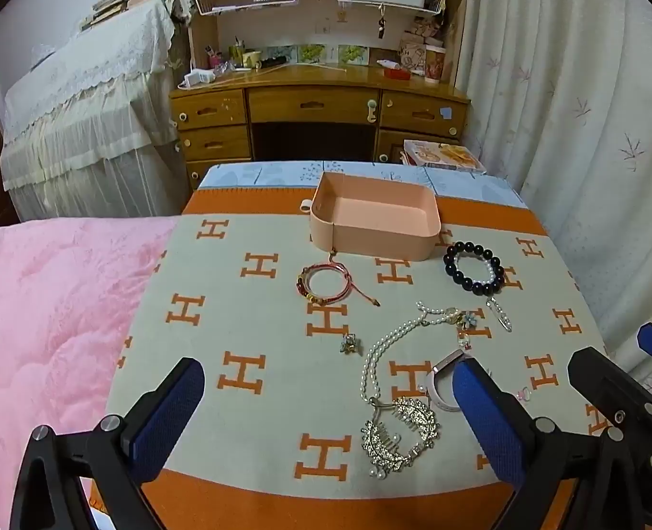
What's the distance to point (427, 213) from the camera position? Looking through the camera, point (427, 213) is about 0.450 m away.
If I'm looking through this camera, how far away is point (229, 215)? Point (229, 215) lies at roughly 0.452 m from the camera.
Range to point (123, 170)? Point (123, 170) is at a depth of 1.071 m.
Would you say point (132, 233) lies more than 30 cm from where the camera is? Yes.
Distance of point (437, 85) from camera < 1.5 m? Yes.
